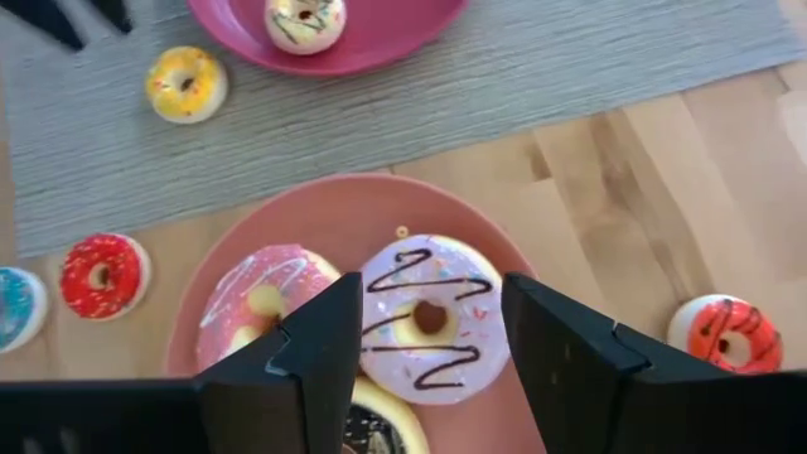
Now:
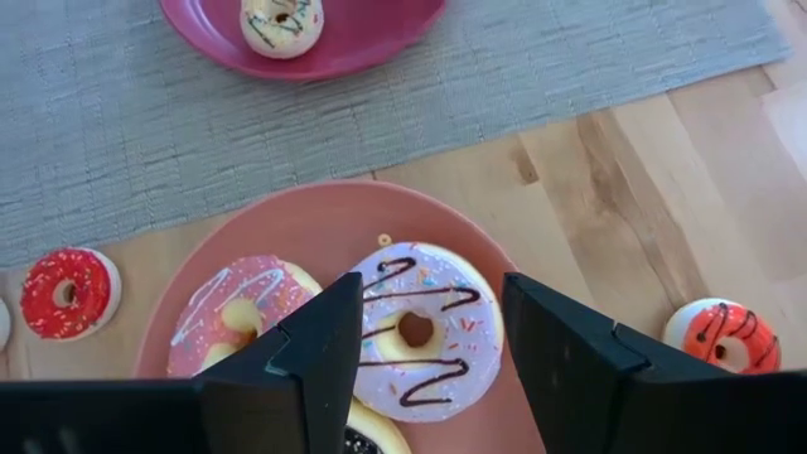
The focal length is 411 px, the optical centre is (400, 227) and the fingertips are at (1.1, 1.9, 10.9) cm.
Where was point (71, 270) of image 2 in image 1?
[105, 254]
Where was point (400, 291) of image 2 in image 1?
[416, 281]
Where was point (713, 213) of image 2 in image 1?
[721, 213]
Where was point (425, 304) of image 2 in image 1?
[440, 294]
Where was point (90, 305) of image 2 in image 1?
[123, 288]
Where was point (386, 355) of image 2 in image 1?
[402, 340]
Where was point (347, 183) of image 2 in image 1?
[365, 177]
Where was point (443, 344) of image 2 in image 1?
[456, 332]
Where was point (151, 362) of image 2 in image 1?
[182, 342]
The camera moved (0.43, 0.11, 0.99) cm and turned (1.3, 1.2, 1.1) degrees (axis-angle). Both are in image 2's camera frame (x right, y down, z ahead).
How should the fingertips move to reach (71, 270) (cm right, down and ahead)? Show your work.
Same point in image 1: (105, 254)
Lens distortion: small
Corrected for the turn = (105, 254) rotated by (-1.3, -1.2, -1.1) degrees = (92, 270)
Parallax in x = 92 - 71 = 21 px
Pixels from centre = 92 - 400 = -308 px
Depth = (focal length * move right - pixels from centre * move ahead) / parallax = (411 * 0.43 - (-308) * 0.99) / 21 = (176.73 - (-304.92)) / 21 = 481.65 / 21 = 22.9 cm
Right of the camera ~ -18.6 cm
Down from the camera ~ 2.4 cm
Offset = (right, down, depth) - fingertips = (-18.6, 2.4, 22.9) - (1.1, 1.9, 10.9) = (-19.7, 0.5, 12.0) cm
Between the fingers? no
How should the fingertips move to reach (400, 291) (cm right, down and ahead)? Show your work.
Same point in image 1: (416, 281)
Lens distortion: small
Corrected for the turn = (416, 281) rotated by (-1.3, -1.2, -1.1) degrees = (409, 290)
Parallax in x = 409 - 400 = 9 px, too small to triangulate
Depth ~ 19.2 cm
Right of the camera = (x - centre x) * depth / focal length = (400 - 400) * 19.2 / 411 = 0.0 cm
Down from the camera = (y - centre y) * depth / focal length = (291 - 227) * 19.2 / 411 = 3.0 cm
Offset = (right, down, depth) - fingertips = (0.0, 3.0, 19.2) - (1.1, 1.9, 10.9) = (-1.1, 1.1, 8.3) cm
Between the fingers? no
